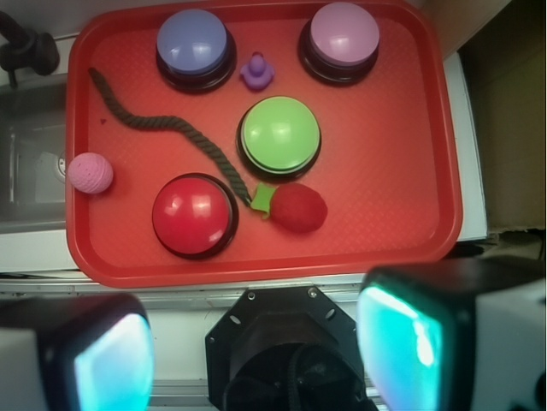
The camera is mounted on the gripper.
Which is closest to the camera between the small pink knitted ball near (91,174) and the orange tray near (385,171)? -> the small pink knitted ball
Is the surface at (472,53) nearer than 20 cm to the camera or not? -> no
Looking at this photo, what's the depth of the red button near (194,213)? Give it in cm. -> ~25.3 cm
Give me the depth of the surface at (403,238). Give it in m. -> ~0.293 m
